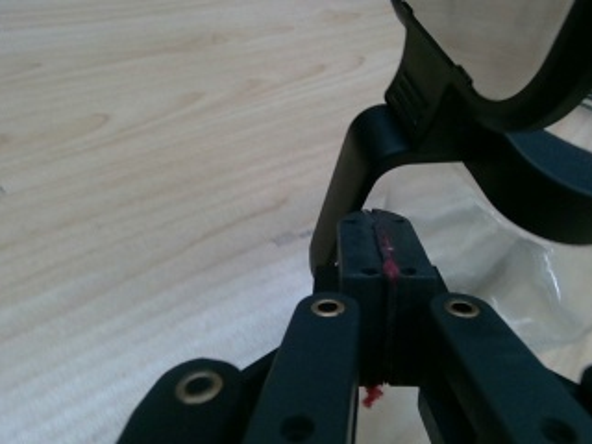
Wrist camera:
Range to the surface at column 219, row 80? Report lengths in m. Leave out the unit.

0.24

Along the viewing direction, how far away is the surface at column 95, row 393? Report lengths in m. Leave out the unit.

0.12

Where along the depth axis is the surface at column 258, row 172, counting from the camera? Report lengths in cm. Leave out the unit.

19

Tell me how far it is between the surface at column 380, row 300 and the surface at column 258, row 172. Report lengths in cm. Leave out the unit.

12

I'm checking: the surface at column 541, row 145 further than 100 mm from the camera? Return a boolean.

false

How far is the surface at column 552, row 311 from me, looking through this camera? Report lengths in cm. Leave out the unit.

15

